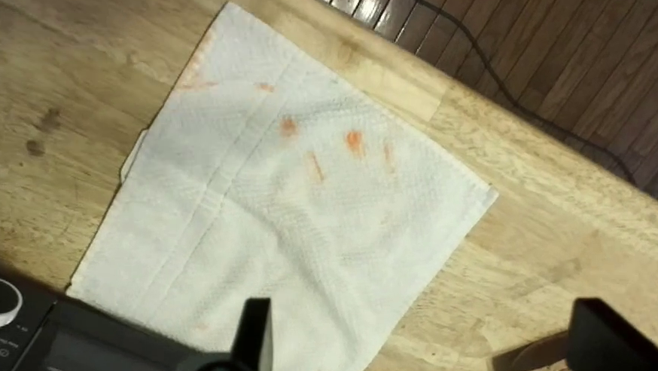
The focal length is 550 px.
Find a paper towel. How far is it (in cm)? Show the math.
Pixel: (293, 201)
Opposite edges: (139, 141), (401, 315)
Span in the image = √((401 - 139)² + (315 - 141)²) = 315 px
Physical span ≈ 27.9 cm
Distance from the camera = focal length · physical span / span in the image = 550 · 27.9 / 315 = 48.7 cm
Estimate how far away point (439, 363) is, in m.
0.56
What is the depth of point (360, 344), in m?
0.54
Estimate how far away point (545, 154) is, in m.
0.47
